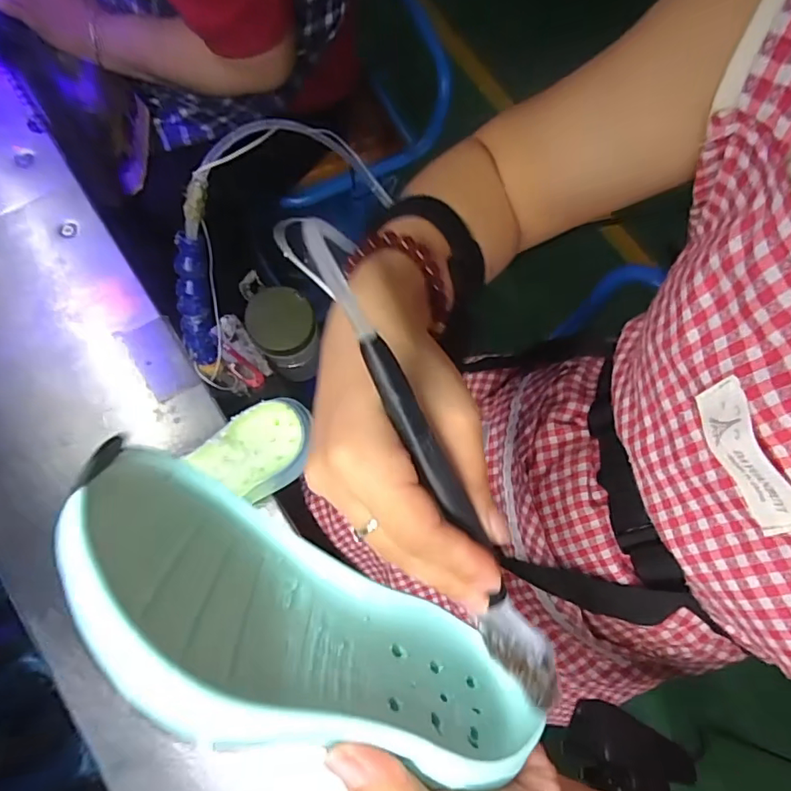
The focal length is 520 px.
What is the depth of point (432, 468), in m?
0.188
